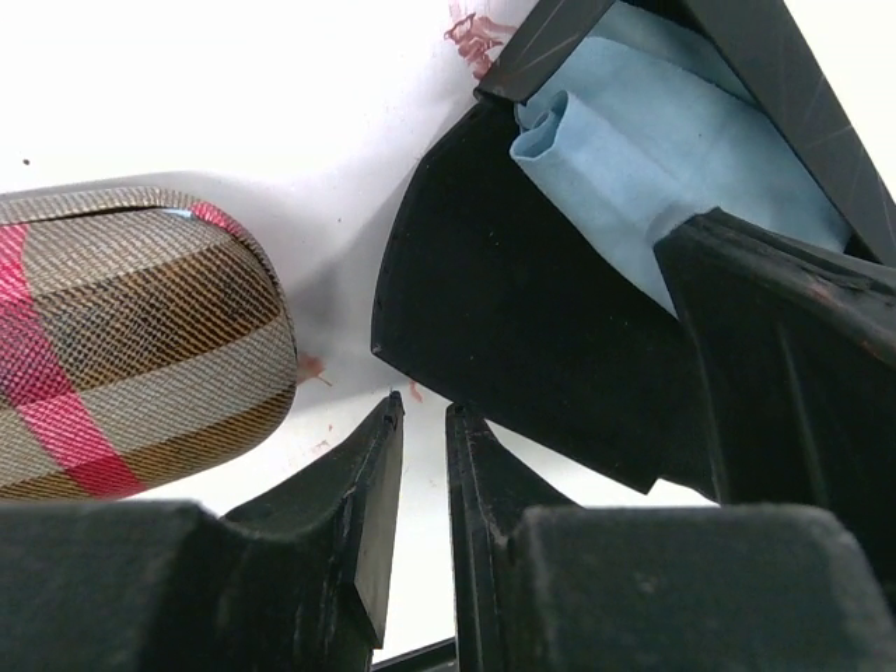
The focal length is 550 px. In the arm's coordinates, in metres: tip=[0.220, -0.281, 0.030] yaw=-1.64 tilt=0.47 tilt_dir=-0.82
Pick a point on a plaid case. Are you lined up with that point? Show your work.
Plaid case: at (147, 343)
Where the gripper would land: (411, 378)
Offset right in the image ≈ -0.056 m
Offset up in the image ≈ 0.044 m
Image right, in the arm's axes = (cos(yaw), sin(yaw)) = (cos(-1.64), sin(-1.64)) = (-0.069, -0.998)
Image up, in the arm's axes = (-sin(yaw), cos(yaw)) = (0.998, -0.069)
Move = offset right × image right + offset up × image up = -0.056 × (-0.069, -0.998) + 0.044 × (0.998, -0.069) = (0.048, 0.053) m
Goal = tip + move = (0.220, -0.281) + (0.048, 0.053) = (0.268, -0.228) m
Length of the move = √(0.048² + 0.053²) = 0.072 m
Lined up (within 0.02 m)? 0.072 ≥ 0.02, so no
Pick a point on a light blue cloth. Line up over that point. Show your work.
Light blue cloth: at (636, 146)
Where the gripper would land: (411, 378)
Offset right in the image ≈ 0.049 m
Offset up in the image ≈ 0.068 m
Image right, in the arm's axes = (cos(yaw), sin(yaw)) = (cos(-1.64), sin(-1.64)) = (-0.069, -0.998)
Image up, in the arm's axes = (-sin(yaw), cos(yaw)) = (0.998, -0.069)
Move = offset right × image right + offset up × image up = 0.049 × (-0.069, -0.998) + 0.068 × (0.998, -0.069) = (0.064, -0.054) m
Goal = tip + move = (0.220, -0.281) + (0.064, -0.054) = (0.284, -0.335) m
Length of the move = √(0.064² + (-0.054)²) = 0.084 m
Lined up before the move (within 0.02 m)? 0.084 ≥ 0.02, so no
